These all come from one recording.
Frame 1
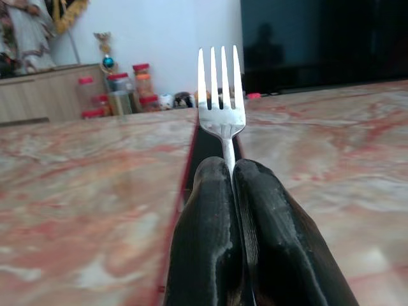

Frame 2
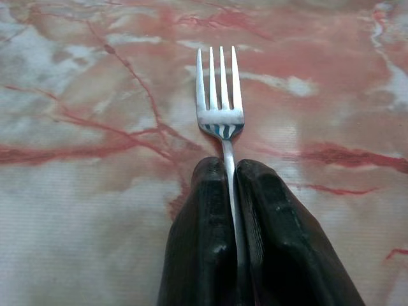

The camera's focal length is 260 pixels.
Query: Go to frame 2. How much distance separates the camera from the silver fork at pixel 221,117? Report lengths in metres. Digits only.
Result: 0.128
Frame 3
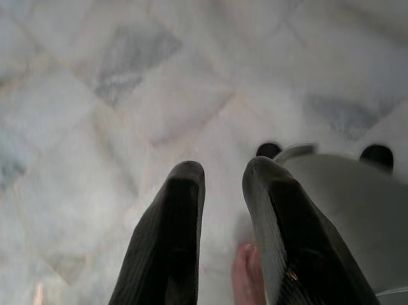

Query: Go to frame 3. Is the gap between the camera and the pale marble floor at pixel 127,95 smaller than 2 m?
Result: yes
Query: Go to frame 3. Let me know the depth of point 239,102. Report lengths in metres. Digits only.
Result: 0.640
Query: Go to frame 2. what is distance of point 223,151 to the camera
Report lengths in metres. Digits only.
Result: 0.119
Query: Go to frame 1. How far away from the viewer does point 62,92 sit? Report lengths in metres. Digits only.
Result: 1.165
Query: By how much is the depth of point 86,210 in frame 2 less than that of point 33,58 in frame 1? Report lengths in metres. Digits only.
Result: 1.182
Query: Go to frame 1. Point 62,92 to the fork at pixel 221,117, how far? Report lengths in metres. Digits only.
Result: 1.250
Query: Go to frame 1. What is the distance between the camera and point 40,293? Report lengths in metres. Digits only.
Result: 0.232
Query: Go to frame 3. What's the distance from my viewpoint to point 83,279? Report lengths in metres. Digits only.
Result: 0.741
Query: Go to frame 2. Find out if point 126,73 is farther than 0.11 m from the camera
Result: yes
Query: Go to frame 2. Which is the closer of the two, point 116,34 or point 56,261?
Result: point 56,261
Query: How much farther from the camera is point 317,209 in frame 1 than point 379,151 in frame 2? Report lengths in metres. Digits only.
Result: 0.176
